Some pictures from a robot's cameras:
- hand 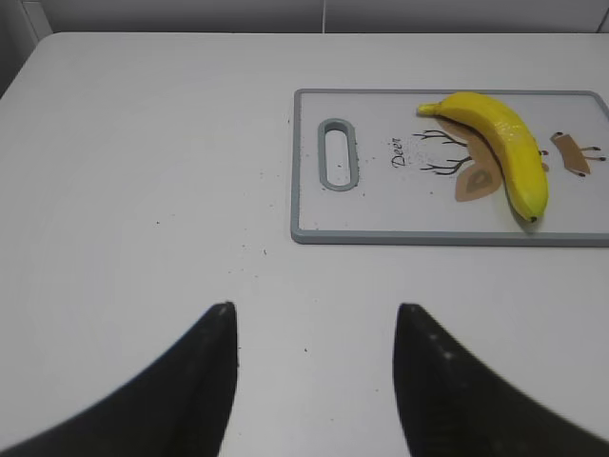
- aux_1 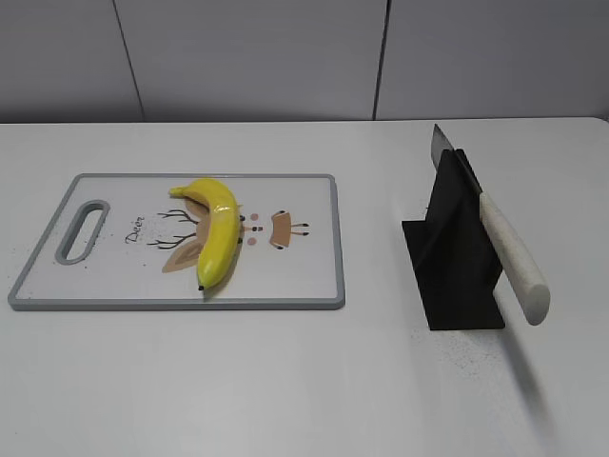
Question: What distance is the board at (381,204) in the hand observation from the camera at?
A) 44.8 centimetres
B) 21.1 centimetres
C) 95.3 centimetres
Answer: A

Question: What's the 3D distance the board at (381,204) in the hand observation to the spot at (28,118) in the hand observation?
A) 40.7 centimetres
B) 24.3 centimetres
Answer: A

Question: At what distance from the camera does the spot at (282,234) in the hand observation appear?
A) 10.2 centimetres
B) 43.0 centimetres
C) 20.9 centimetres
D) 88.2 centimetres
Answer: B

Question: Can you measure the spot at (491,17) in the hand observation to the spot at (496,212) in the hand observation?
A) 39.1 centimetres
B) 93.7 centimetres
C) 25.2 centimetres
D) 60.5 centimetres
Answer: A

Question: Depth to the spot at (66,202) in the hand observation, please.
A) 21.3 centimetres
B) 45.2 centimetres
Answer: B

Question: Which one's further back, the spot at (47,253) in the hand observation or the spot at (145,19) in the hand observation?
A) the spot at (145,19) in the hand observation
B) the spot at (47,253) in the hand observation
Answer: A

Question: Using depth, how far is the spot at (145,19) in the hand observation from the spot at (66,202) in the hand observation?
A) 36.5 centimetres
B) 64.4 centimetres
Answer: A

